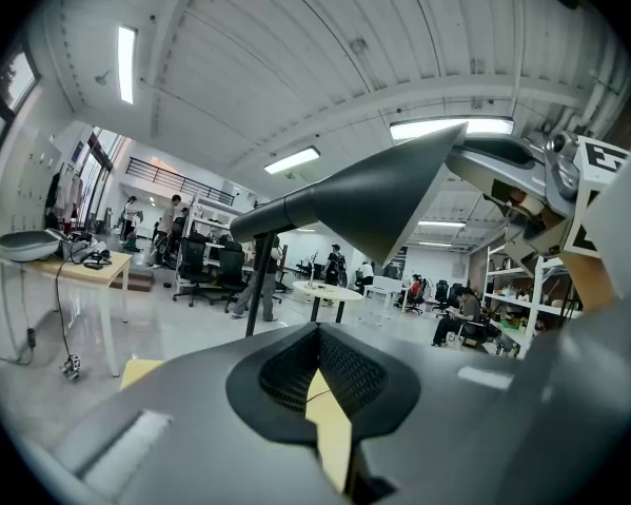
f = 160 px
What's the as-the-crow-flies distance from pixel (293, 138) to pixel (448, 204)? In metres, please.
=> approximately 10.55 m
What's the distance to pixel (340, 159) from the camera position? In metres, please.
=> approximately 7.55 m
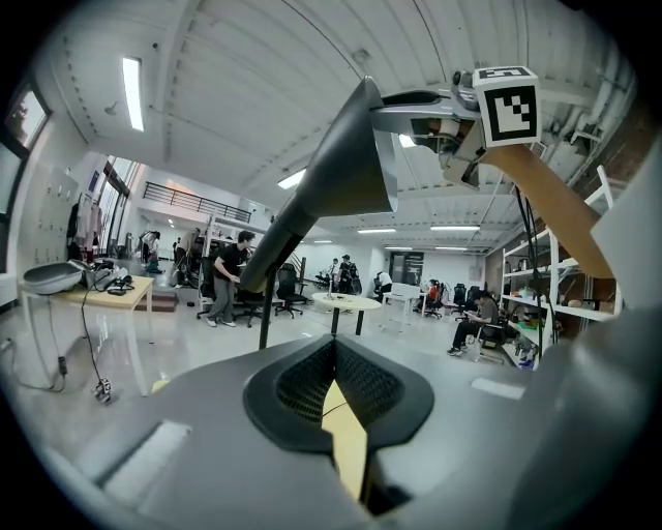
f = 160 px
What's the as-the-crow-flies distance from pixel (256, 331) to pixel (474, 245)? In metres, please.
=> approximately 20.15 m
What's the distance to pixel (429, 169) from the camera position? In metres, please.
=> approximately 6.35 m
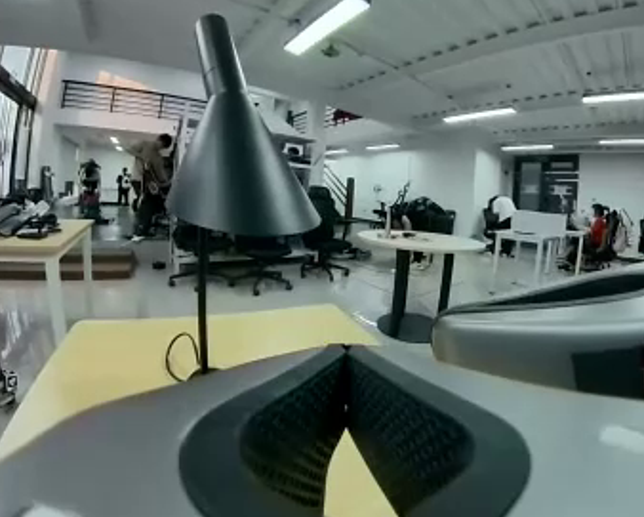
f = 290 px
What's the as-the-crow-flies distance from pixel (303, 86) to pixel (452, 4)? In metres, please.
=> approximately 7.74 m
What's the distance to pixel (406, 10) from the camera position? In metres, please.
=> approximately 6.12 m
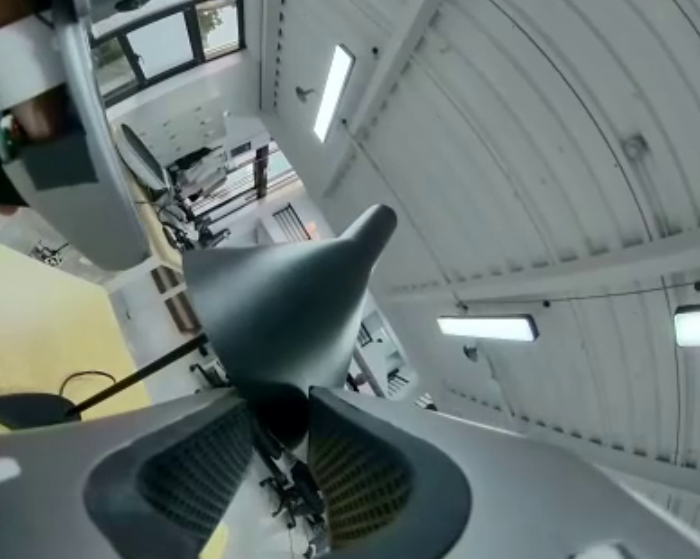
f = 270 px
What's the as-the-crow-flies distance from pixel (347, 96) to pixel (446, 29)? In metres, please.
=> approximately 4.22 m
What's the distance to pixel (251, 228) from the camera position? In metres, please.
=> approximately 13.01 m
